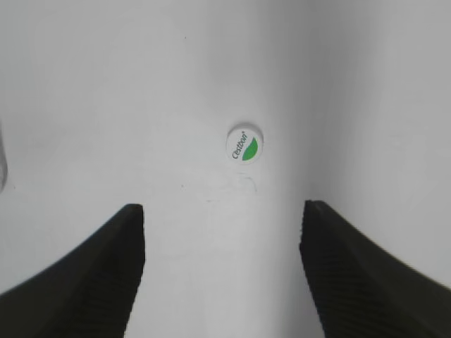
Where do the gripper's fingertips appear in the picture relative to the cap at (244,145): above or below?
Below

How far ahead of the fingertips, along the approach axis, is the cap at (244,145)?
About 16.1cm

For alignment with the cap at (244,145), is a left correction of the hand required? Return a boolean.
False

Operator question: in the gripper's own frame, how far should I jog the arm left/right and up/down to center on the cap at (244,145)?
2.0cm to the right, 3.6cm down

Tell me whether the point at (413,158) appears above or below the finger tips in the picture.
Above

